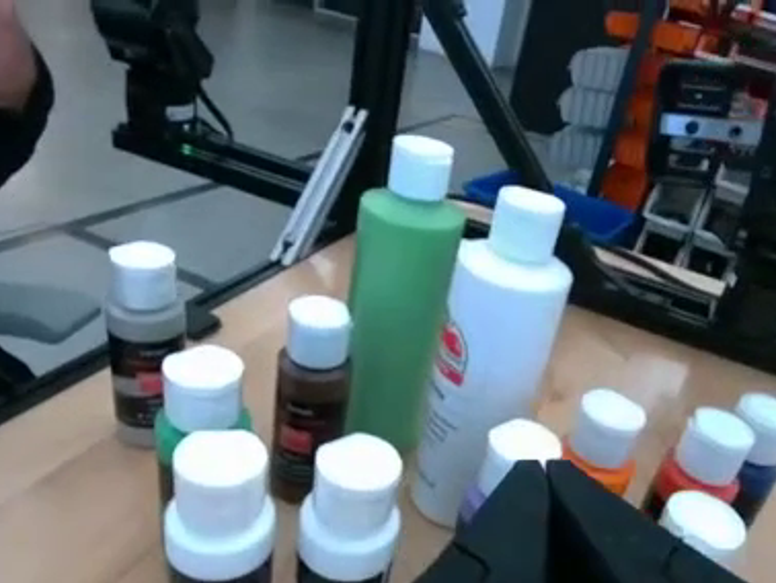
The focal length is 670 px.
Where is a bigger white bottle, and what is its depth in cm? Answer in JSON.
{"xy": [510, 284], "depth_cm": 26.5}
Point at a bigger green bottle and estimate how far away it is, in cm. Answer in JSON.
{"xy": [411, 222], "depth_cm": 29.7}
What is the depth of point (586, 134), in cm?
253.7
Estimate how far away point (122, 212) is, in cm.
253.6
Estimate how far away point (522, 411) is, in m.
0.30
